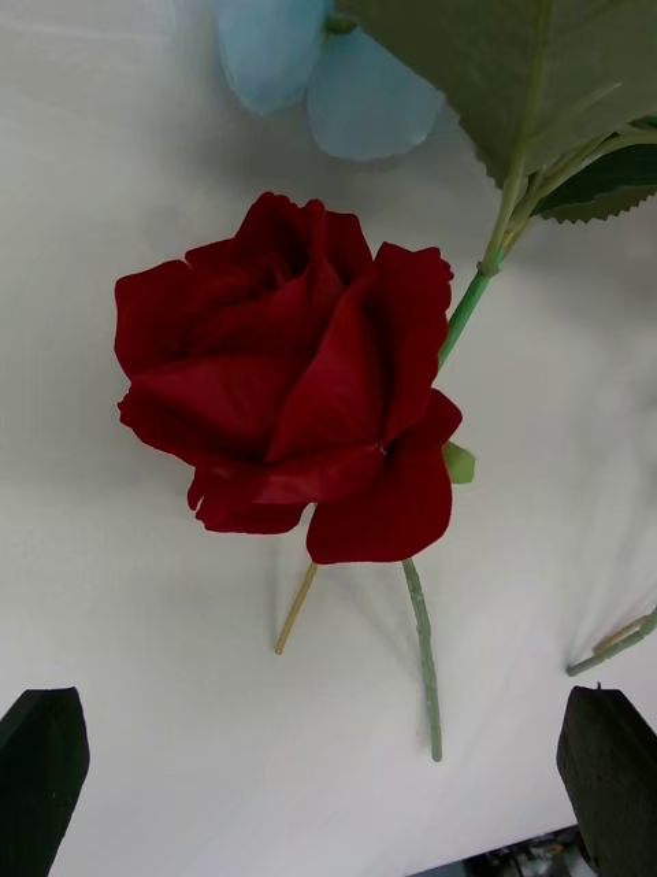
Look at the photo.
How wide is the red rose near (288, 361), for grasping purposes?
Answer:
roughly 6.1 centimetres
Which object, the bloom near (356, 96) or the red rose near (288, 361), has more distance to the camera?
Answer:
the bloom
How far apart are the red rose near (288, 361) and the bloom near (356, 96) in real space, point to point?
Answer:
roughly 8.1 centimetres
